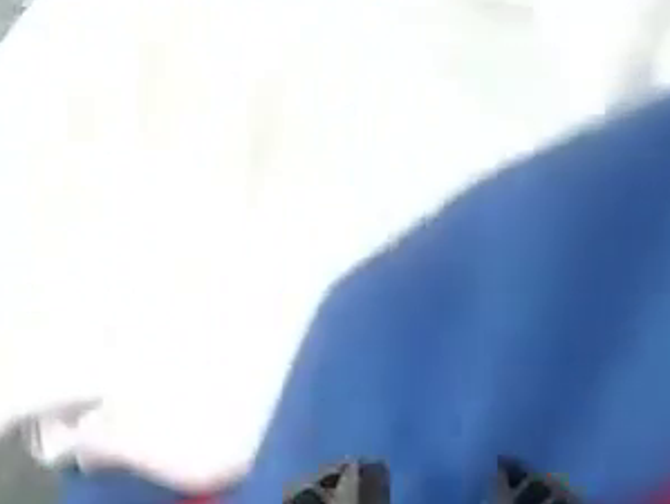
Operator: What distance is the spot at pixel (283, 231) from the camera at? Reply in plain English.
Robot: Relative to the camera, the spot at pixel (283, 231) sits at a depth of 256 millimetres.
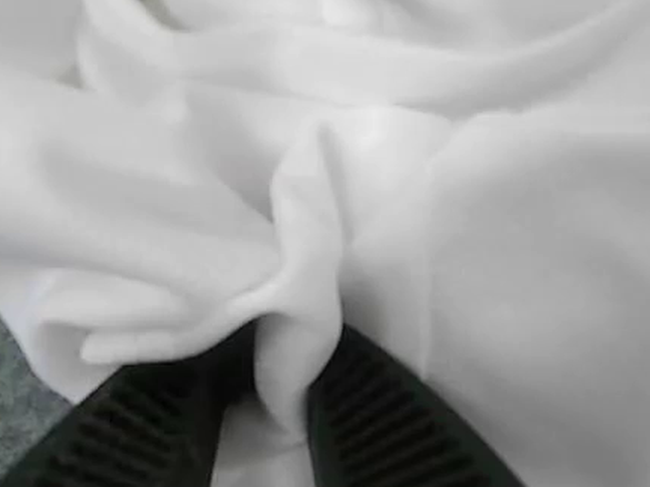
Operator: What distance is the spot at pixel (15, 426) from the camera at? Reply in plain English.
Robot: Relative to the camera, the spot at pixel (15, 426) sits at a depth of 123 millimetres.
